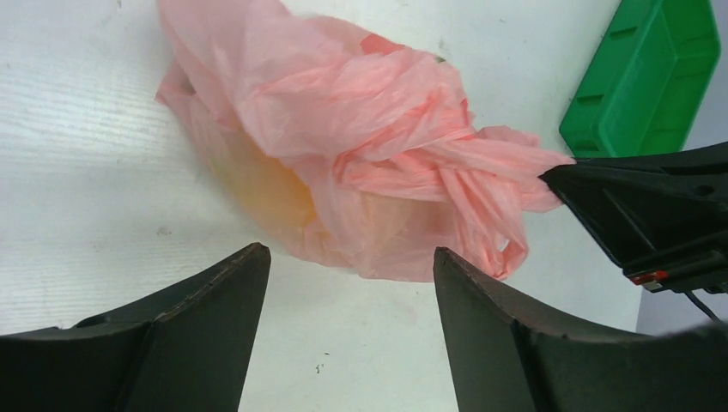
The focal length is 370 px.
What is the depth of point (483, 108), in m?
0.434
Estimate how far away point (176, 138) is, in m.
0.267
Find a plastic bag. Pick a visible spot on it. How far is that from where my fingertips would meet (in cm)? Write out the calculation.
Where the fingertips would meet: pixel (349, 253), depth ≈ 14.9 cm
Plastic bag: pixel (324, 115), depth ≈ 17.4 cm
Forward = object depth - fingertip depth = 17.4 - 14.9 = 2.5 cm
Right of the fingertips ≈ -1.2 cm
Down from the fingertips ≈ -6.2 cm
Distance = sqrt(forward^2 + right^2 + down^2) = sqrt(2.5^2 + (-1.2)^2 + (-6.2)^2) = 6.8 cm
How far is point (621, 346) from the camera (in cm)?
4.1
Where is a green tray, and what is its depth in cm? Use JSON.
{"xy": [635, 103], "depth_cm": 63.3}
